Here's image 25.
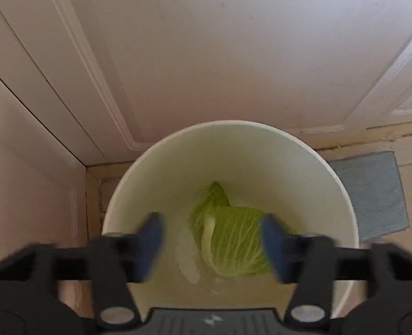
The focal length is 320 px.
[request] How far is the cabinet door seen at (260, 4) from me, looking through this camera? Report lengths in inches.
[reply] 11.7 inches
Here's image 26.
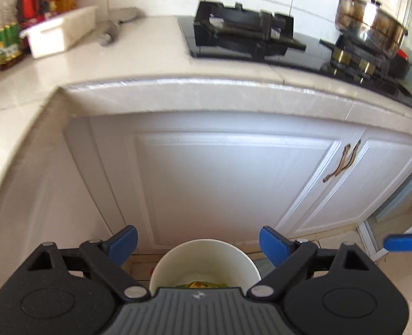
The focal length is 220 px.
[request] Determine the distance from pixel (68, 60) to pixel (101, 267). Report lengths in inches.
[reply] 14.2 inches
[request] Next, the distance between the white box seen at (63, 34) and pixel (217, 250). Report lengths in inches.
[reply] 22.9 inches
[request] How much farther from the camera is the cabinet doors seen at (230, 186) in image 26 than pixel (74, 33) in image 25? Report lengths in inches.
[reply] 7.8 inches
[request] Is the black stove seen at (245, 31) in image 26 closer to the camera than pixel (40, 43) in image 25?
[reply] No
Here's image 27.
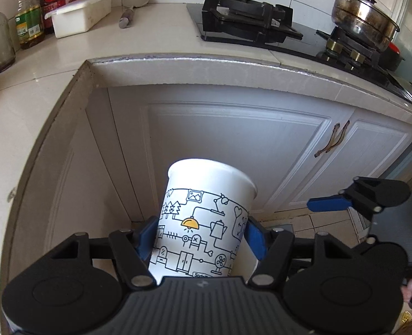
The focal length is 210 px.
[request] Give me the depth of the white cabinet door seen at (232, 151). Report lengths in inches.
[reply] 20.6 inches
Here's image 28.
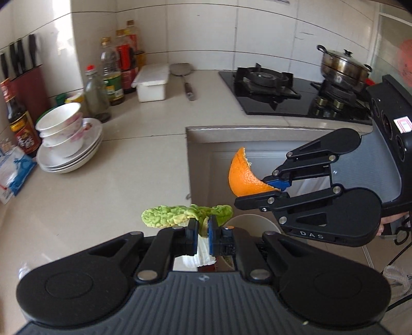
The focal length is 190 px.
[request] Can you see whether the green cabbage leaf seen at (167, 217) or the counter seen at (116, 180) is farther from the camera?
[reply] The counter
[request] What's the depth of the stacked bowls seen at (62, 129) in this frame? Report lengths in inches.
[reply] 11.6 inches
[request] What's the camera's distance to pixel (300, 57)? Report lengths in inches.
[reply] 32.5 inches
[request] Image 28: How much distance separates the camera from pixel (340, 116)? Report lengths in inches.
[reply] 22.9 inches
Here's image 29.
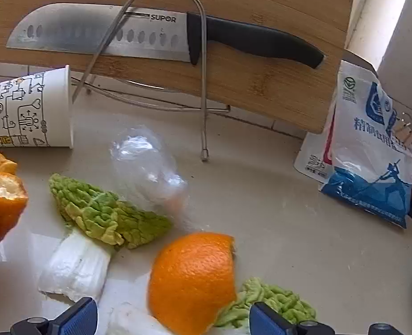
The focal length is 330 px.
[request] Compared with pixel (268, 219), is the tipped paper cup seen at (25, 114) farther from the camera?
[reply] No
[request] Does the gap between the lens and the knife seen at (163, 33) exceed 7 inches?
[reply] Yes
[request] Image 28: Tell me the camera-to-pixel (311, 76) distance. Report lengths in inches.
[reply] 35.6 inches
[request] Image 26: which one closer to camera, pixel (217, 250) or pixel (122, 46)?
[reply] Pixel (122, 46)
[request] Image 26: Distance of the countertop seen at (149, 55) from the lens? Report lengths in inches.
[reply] 11.2 inches
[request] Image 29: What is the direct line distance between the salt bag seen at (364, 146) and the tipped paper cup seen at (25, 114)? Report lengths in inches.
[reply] 12.6 inches
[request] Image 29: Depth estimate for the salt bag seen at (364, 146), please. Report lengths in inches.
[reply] 12.9 inches
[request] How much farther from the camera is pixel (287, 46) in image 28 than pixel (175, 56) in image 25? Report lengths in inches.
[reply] 16.2 inches
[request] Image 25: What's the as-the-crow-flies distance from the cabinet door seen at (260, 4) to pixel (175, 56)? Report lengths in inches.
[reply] 4.9 inches
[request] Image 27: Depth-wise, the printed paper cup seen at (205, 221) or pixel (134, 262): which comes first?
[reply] Pixel (134, 262)
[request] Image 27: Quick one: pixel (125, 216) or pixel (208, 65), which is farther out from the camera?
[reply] Pixel (125, 216)
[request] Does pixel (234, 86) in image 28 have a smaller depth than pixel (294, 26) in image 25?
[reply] No
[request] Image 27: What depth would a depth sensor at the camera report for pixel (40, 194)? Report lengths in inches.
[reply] 5.5 inches
